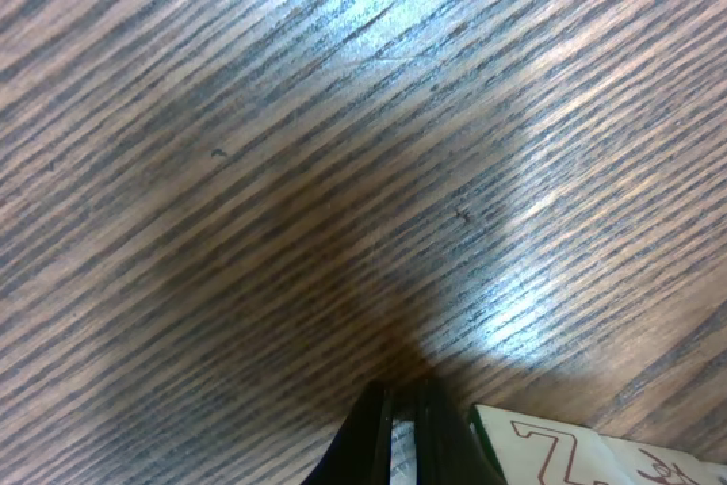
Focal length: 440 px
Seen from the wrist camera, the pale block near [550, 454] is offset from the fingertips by 1.3 inches to the right.
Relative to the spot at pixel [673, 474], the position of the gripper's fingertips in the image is higher.
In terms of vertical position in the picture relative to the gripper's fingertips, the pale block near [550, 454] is further down.
